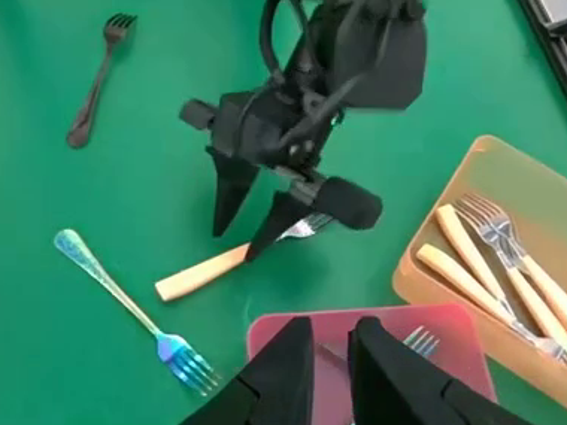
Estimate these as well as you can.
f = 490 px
Q1. If the pink tray at pixel (446, 321) stays put, which way does the shiny blue-teal fork at pixel (187, 364) go to reach it, right or left?
A1. right

Q2. Which vertical direction in image space increases the gripper's clearance from the shiny blue-teal fork at pixel (187, 364)?
A2. up

